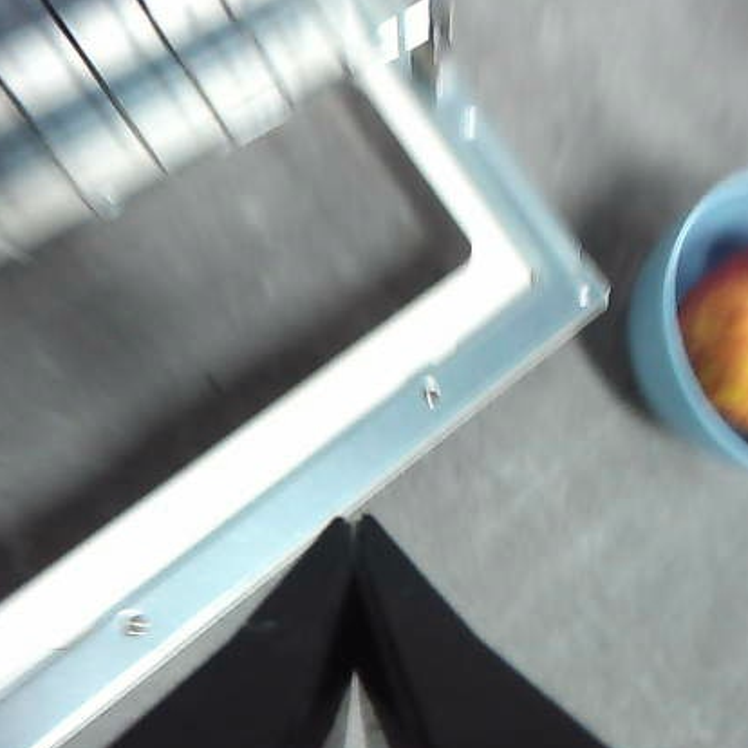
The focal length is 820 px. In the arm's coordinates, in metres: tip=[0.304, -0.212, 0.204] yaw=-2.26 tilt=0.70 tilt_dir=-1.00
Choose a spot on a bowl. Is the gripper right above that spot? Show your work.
Bowl: at (658, 331)
Where the gripper would land: (242, 568)
Offset right in the picture ≈ 0.156 m
Offset up in the picture ≈ 0.088 m
Picture right, in the arm's axes = (cos(yaw), sin(yaw)) = (cos(-2.26), sin(-2.26)) = (-0.636, -0.772)
Picture up, in the arm's axes = (-sin(yaw), cos(yaw)) = (0.772, -0.636)
Move = offset right × picture right + offset up × picture up = 0.156 × (-0.636, -0.772) + 0.088 × (0.772, -0.636) = (-0.031, -0.176) m
Goal = tip + move = (0.304, -0.212) + (-0.031, -0.176) = (0.273, -0.388) m
Length of the move = √((-0.031)² + (-0.176)²) = 0.179 m
Lined up (within 0.02 m)? 0.179 ≥ 0.02, so no
